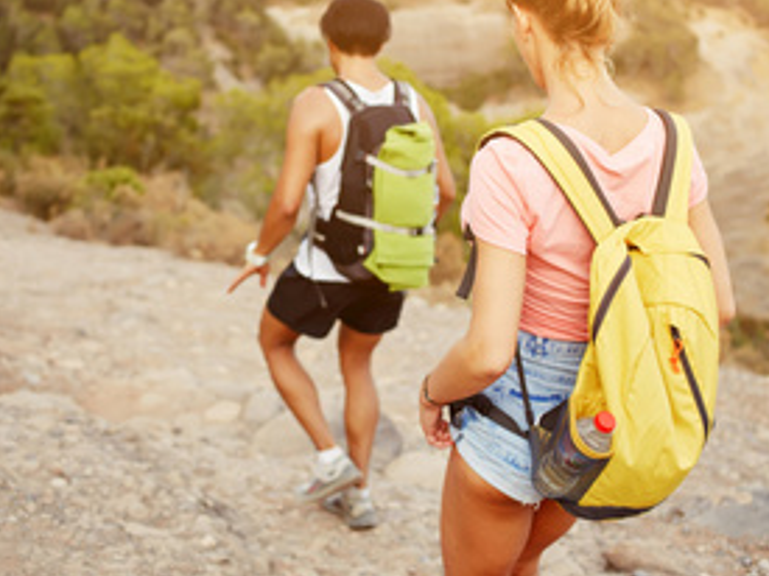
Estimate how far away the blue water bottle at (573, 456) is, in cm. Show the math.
Opposite edges: (569, 400), (569, 499)
Real span ≈ 18.1 cm
Apparent span = 499 - 400 = 99 px
Focal length ≈ 750 px
Depth = focal length * real span / apparent span = 750 * 18.1 / 99 = 137.1 cm
